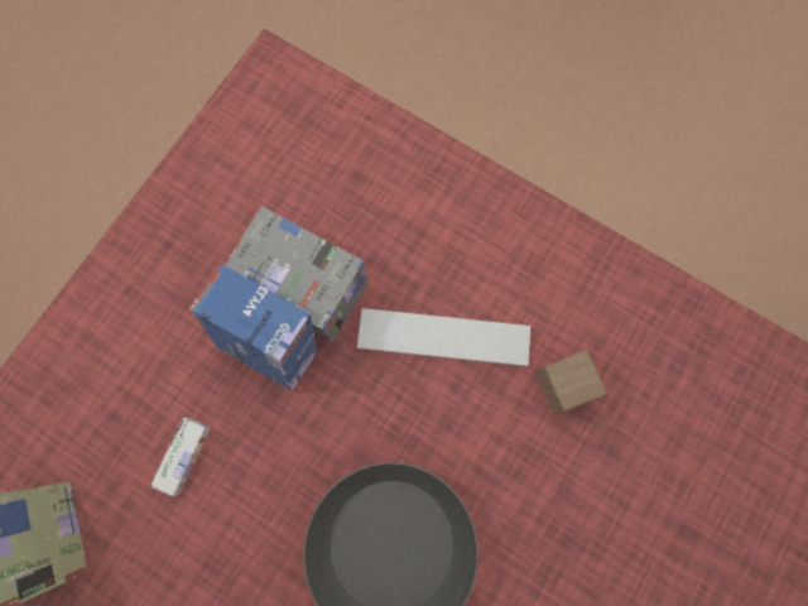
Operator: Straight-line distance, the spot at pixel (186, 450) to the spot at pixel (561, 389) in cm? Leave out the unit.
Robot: 28.7
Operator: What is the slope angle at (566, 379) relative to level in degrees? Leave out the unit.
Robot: 0
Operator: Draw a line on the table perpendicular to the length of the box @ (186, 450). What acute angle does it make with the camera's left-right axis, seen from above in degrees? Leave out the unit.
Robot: 23
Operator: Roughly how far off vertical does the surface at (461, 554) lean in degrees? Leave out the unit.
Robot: 34
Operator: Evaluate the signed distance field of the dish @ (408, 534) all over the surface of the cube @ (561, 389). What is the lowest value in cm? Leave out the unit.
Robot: 9.9
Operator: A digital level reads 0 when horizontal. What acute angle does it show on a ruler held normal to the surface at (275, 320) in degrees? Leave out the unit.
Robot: 79
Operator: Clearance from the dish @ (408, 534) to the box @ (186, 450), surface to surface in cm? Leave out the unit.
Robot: 10.5
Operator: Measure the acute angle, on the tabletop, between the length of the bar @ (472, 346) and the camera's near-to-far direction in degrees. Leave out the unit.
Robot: 83
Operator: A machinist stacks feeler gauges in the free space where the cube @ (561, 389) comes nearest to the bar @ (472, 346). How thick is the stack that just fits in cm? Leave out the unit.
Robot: 0.7
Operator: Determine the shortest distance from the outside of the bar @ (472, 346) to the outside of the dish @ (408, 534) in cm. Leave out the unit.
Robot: 8.7
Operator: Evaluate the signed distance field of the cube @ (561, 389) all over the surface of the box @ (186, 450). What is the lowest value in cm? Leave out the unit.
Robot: 26.2
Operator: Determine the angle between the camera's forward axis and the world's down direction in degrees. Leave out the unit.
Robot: 12
